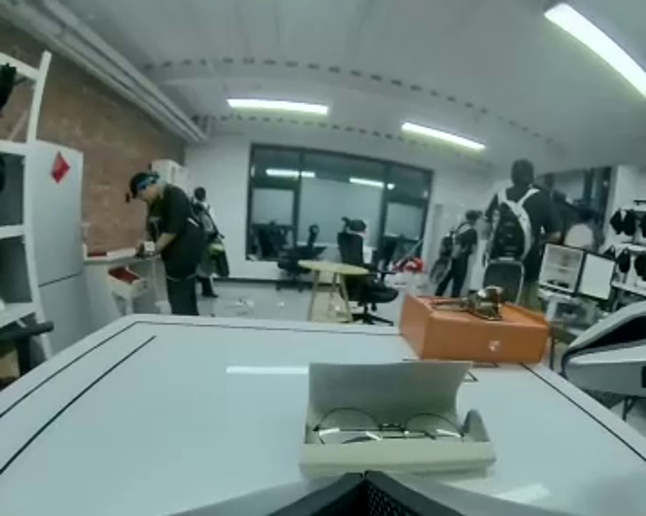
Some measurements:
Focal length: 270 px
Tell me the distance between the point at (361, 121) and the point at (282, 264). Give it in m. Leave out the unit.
2.65
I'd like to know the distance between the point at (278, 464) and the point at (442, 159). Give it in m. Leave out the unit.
5.77
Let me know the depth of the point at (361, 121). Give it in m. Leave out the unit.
4.39
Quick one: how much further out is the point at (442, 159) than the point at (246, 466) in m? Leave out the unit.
4.86
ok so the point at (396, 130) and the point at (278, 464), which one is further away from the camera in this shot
point at (396, 130)
